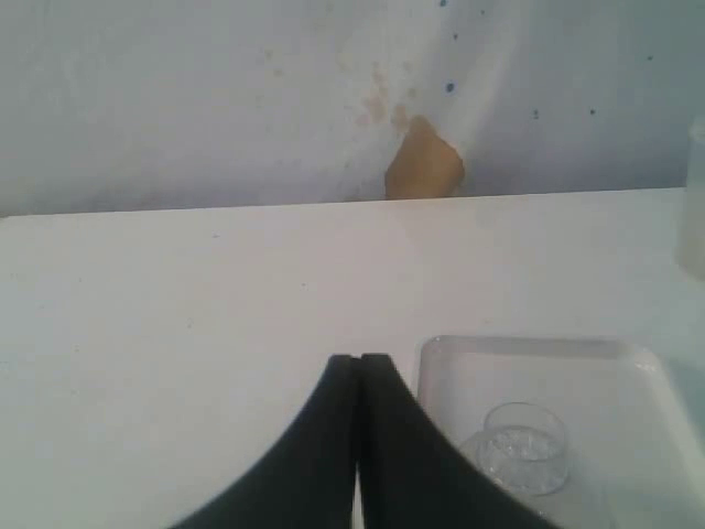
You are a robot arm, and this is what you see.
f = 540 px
> Alignment to the white tray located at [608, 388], two components please: lateral and vertical.
right 178mm / down 158mm
> Along the approach direction, how far must the gripper still advance to reach the white tray?
~219mm
